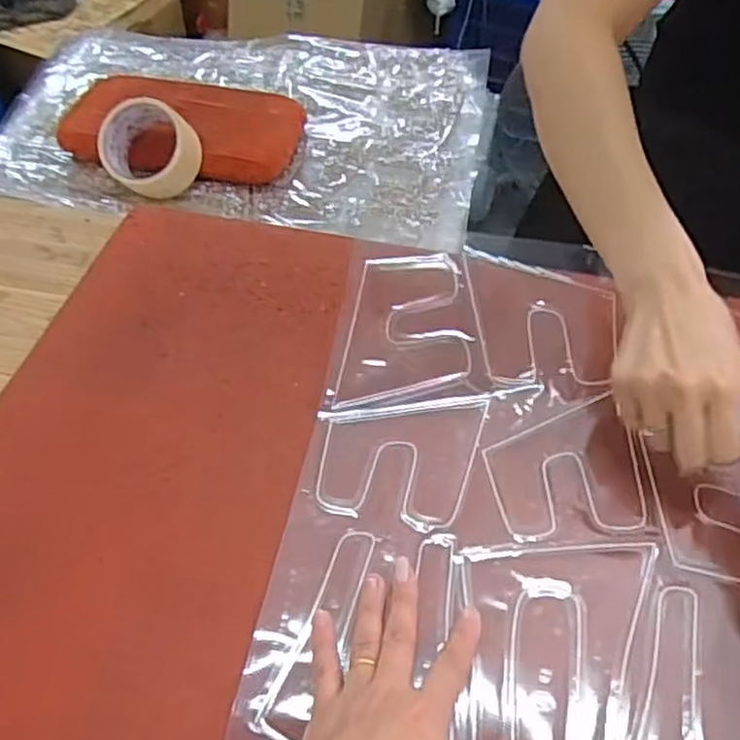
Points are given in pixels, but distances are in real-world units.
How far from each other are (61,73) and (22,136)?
0.158 metres

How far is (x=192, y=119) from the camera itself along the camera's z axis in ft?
2.523

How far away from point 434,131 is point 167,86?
1.032ft

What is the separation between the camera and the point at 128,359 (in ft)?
1.747

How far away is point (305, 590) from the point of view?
0.431 m

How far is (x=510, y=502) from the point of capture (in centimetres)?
46.4

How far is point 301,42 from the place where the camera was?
966 mm

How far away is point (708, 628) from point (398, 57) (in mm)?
788

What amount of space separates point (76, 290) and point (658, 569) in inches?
19.10

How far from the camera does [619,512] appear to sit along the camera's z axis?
0.462 metres

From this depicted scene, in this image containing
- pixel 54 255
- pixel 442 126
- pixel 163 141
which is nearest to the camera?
pixel 54 255

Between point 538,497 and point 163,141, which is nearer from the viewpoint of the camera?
point 538,497

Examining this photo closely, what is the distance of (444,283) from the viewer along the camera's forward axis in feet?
1.737

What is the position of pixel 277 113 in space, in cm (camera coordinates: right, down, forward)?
(-10.4, -28.9, 79.9)

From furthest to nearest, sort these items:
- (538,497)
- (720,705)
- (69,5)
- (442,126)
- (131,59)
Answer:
1. (69,5)
2. (131,59)
3. (442,126)
4. (538,497)
5. (720,705)

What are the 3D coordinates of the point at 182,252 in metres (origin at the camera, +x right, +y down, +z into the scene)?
(-0.160, -0.100, 0.607)

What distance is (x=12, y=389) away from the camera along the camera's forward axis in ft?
1.694

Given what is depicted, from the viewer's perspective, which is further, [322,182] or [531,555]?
[322,182]

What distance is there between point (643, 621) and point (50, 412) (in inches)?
16.02

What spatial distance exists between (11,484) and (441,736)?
0.306m

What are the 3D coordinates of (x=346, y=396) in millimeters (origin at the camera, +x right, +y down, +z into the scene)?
(-17, 19, 511)

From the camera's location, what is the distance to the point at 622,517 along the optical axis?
46.0 cm

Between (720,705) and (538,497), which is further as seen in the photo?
(538,497)
